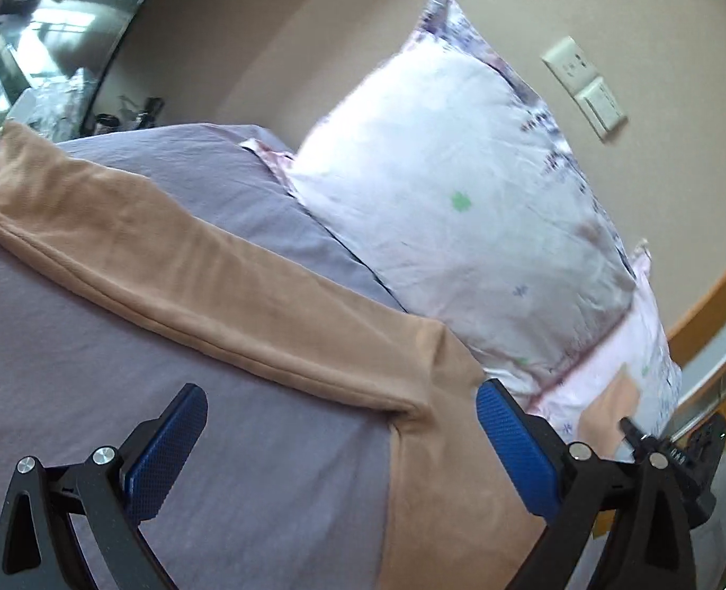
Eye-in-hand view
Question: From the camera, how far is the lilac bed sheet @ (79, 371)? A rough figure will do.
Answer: 106 millimeters

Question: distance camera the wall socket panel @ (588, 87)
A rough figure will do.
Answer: 372 millimeters

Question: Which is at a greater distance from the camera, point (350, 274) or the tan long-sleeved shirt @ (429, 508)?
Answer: point (350, 274)

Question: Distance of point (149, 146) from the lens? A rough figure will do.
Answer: 228 millimeters

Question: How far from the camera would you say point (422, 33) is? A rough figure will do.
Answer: 369 millimeters

